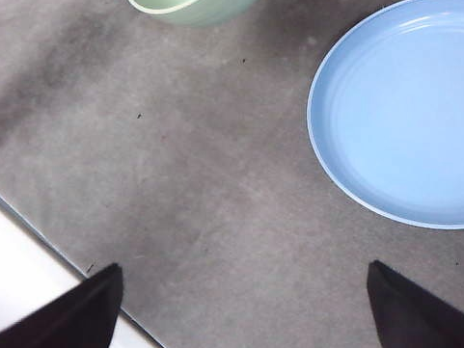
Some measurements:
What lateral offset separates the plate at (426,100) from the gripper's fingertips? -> 14.7 cm to the right
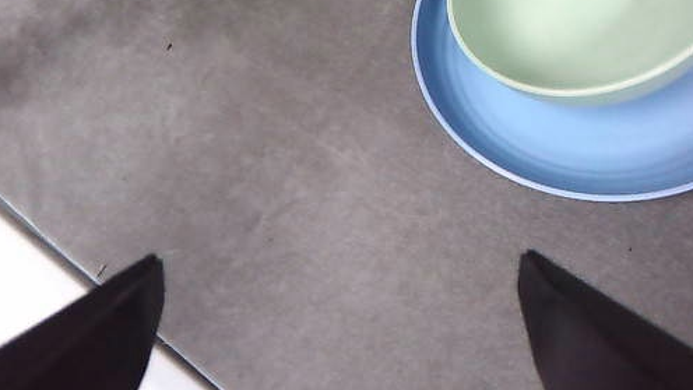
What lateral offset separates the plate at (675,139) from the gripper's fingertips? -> 16.7 cm to the right
